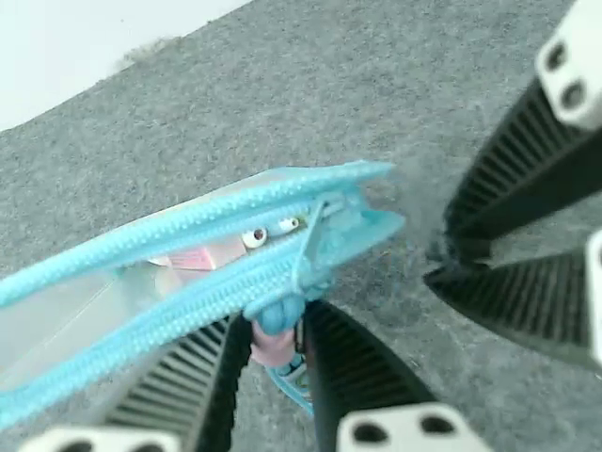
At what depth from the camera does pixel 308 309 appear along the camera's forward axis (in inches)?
4.58

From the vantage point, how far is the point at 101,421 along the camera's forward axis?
0.07 metres

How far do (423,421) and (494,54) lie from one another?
327 mm

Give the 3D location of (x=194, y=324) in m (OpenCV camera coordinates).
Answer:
(-0.024, 0.022, 0.097)

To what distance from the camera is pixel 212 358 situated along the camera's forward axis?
0.09 m

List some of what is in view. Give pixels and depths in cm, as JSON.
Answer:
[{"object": "slider", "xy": [316, 230], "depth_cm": 10.4}]

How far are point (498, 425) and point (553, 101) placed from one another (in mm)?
164

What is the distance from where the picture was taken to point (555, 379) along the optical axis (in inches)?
7.92

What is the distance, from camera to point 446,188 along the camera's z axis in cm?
27.0

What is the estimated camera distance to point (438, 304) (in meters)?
0.23

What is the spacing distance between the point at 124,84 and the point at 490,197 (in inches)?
15.97

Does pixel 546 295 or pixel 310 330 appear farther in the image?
pixel 310 330

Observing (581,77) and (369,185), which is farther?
(369,185)

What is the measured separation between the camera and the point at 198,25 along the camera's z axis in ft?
1.48

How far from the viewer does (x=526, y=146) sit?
0.332ft

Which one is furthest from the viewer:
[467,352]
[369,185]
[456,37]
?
[456,37]

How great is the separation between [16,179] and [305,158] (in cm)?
26.4

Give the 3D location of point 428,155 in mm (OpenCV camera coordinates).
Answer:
(88, -47, 288)
